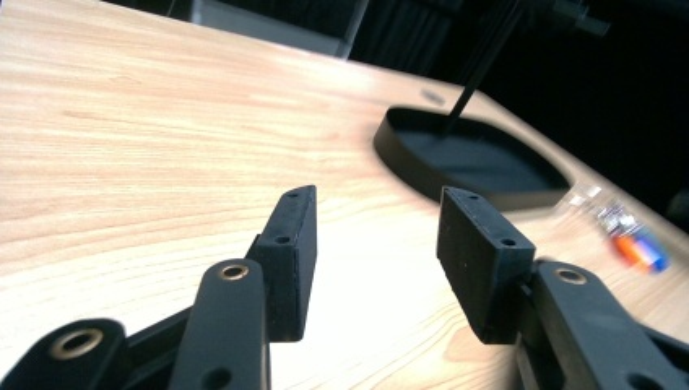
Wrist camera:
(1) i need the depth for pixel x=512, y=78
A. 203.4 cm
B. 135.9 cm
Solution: B
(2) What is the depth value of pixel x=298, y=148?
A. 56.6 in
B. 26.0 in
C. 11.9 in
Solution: C
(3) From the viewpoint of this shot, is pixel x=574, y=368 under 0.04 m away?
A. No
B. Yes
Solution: A
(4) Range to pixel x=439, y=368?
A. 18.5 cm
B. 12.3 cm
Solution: A
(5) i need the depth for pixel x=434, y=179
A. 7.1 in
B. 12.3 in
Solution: B
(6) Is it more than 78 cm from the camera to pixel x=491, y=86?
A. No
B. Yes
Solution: B
